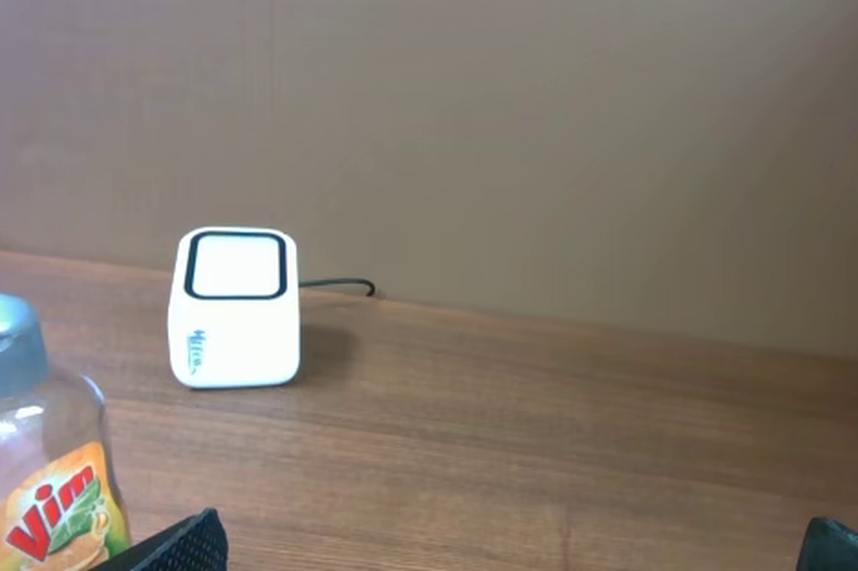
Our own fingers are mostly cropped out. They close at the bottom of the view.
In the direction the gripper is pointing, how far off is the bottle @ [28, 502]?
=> That'd be 8.3 centimeters.
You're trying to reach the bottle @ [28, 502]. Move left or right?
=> I'd say left.
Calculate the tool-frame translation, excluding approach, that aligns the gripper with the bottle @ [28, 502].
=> Move 16.4 centimeters to the left and 6.5 centimeters down.
